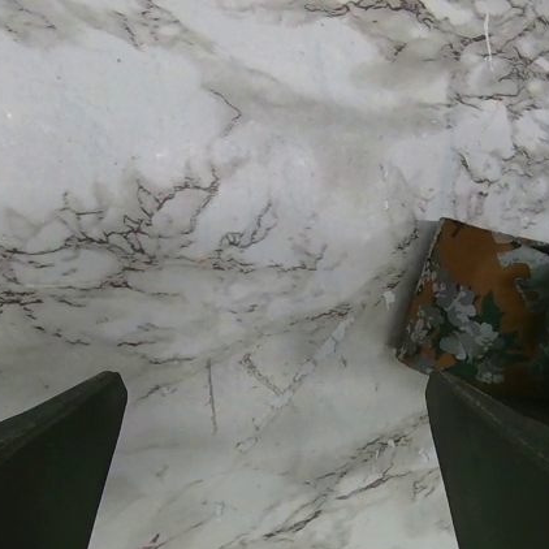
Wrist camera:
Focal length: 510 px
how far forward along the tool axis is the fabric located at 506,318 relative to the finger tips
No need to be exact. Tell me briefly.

2 inches forward.

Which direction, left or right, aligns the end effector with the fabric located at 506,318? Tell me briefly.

Pretty sure it's right.

